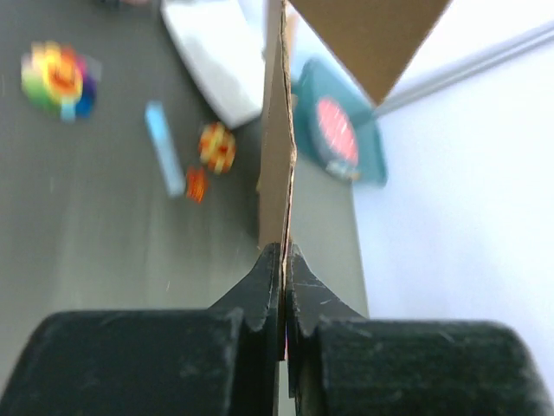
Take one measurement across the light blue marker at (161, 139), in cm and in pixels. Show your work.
Real size ≈ 13.5 cm
Endpoints: (150, 102), (179, 195)
Apparent size = sqrt((179 - 150)^2 + (195 - 102)^2) = 97 px
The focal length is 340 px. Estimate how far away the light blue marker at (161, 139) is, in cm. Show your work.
Depth = focal length * real size / apparent size = 340 * 13.5 / 97 = 47.3 cm
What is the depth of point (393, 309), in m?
0.852
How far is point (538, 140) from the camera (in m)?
0.729
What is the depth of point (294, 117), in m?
0.744
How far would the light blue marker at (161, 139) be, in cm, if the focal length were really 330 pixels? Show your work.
Depth = focal length * real size / apparent size = 330 * 13.5 / 97 = 45.9 cm
